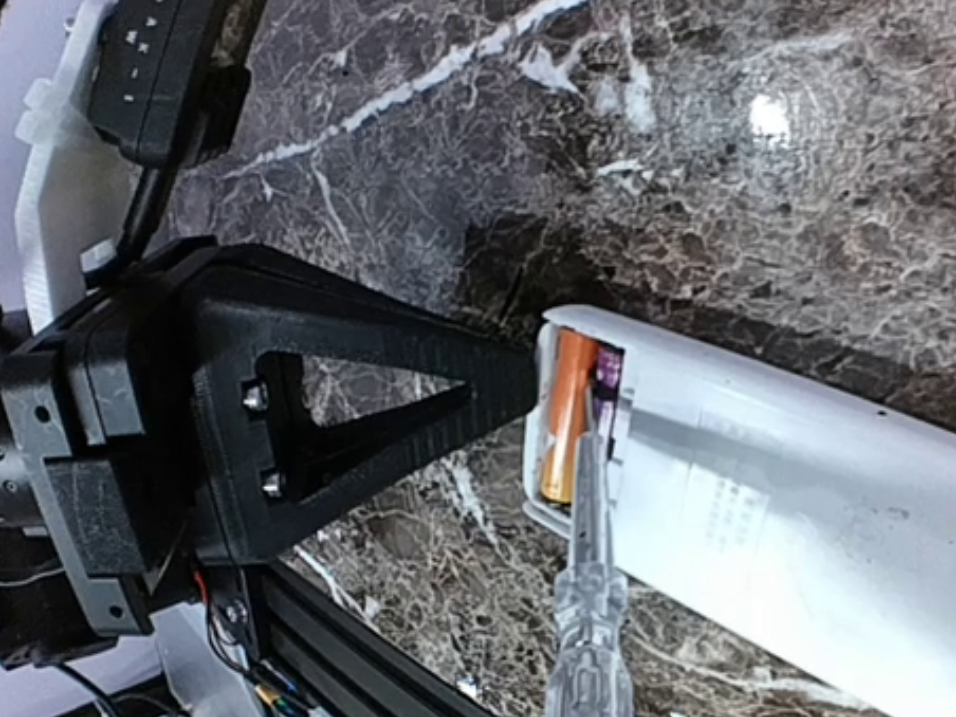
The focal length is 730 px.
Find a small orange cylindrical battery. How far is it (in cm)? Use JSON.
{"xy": [574, 362], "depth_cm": 15.9}
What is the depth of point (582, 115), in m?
0.158
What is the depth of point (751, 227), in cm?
13.8
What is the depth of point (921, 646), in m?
0.114
